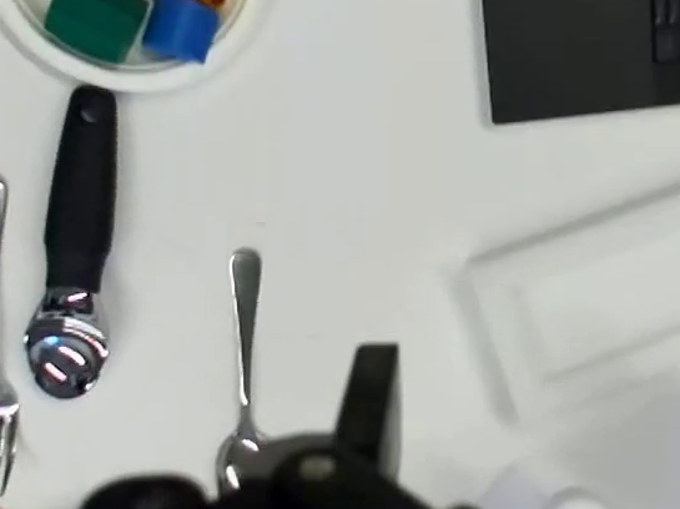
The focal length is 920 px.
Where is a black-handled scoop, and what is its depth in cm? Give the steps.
Pixel: (69, 344)
Edge pixels: (64, 398), (78, 88)
Size in the image = √((78 − 64)² + (398 − 88)²) = 310 px
Physical size ≈ 18.3 cm
Depth = focal length × physical size / size in the image = 920 × 18.3 / 310 = 54.3 cm
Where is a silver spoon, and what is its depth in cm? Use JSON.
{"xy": [246, 438], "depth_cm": 60.1}
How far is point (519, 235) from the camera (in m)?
0.613
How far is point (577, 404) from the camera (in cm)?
65.6
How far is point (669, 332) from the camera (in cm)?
64.0
